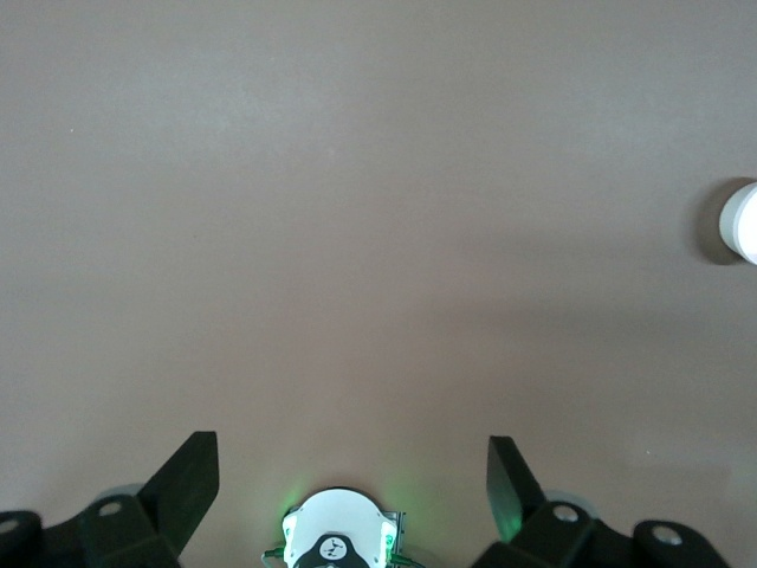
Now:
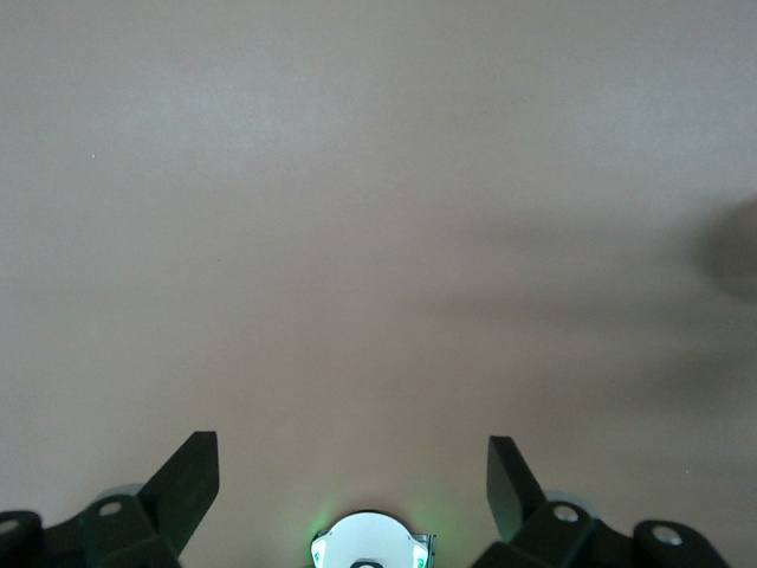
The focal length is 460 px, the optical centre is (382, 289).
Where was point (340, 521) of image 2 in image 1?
[311, 497]
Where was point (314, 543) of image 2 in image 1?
[285, 519]
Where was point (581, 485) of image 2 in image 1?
[547, 466]
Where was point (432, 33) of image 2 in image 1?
[405, 18]
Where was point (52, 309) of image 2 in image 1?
[29, 282]
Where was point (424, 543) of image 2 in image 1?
[393, 521]
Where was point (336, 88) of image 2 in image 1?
[312, 69]
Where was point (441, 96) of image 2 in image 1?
[414, 79]
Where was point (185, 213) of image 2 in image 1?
[162, 189]
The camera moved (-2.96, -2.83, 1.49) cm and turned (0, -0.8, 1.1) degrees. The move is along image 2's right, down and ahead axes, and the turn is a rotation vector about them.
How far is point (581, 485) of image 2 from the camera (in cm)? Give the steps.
Match in image 1: (547, 466)
Lens distortion: small
Corrected for the turn = (547, 466) rotated by (0, 0.8, -1.1) degrees = (558, 464)
Parallax in x = 558 − 581 = -23 px
Pixels from centre = 558 − 382 = 176 px
Depth = (focal length × move right − pixels from centre × move ahead) ÷ parallax = (460 × (-2.96) − 176 × 1.49) ÷ (-23) = (-1361.6 − 262.24) ÷ (-23) = -1623.84 ÷ (-23) = 70.6 cm
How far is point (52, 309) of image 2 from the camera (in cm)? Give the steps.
Match in image 1: (29, 282)
Lens distortion: small
Corrected for the turn = (29, 282) rotated by (0, 0.8, -1.1) degrees = (39, 289)
Parallax in y = 289 − 309 = -20 px
Pixels from centre = 289 − 289 = 0 px
Depth = (focal length × move down − pixels from centre × move ahead) ÷ parallax = (460 × (-2.83) − 0 × 1.49) ÷ (-20) = (-1301.8 − 0) ÷ (-20) = -1301.8 ÷ (-20) = 65.1 cm
